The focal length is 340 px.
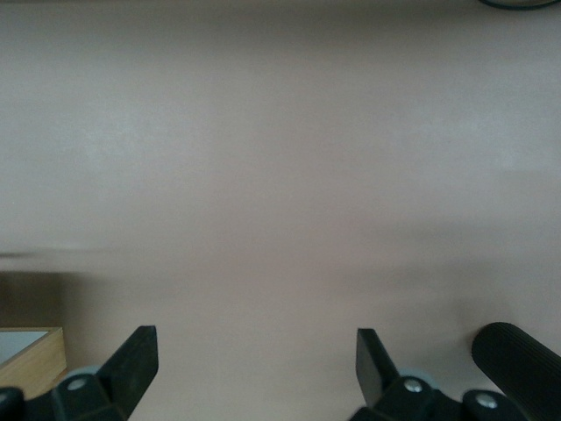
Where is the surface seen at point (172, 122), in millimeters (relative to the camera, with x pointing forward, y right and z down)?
(532, -174, -141)

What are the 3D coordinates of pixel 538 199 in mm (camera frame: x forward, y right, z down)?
(541, 412, -20)

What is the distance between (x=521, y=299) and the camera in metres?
0.561

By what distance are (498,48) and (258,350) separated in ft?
2.016

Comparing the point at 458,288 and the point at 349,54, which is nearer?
the point at 349,54

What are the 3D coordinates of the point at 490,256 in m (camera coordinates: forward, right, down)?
(0.553, 0.341, 0.073)

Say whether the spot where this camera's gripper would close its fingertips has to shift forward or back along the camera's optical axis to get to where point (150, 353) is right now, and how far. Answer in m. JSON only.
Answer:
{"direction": "back", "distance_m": 0.020}

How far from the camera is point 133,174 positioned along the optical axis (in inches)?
21.36

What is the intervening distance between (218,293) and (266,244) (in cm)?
11.6

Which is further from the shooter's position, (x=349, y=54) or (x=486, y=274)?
(x=486, y=274)

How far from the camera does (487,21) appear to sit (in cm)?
51.0

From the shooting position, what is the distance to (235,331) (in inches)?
22.50

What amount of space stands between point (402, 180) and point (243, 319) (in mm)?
347

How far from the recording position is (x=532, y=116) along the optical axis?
52.6 centimetres

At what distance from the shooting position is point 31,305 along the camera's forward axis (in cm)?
57.1

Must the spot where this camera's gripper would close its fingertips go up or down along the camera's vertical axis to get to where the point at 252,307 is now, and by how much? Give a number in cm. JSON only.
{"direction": "down", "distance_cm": 10.0}

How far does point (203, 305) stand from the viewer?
0.567 m

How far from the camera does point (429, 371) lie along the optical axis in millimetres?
577

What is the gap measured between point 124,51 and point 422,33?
45.7 centimetres

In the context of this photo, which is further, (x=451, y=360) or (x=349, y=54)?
(x=451, y=360)

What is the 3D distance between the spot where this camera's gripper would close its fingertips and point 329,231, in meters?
0.396

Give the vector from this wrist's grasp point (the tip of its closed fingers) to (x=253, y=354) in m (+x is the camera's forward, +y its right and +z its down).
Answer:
(0.412, -0.039, 0.184)

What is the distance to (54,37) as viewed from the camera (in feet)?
1.703

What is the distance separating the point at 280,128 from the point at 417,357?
44.7cm

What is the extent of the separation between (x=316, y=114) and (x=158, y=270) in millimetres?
361
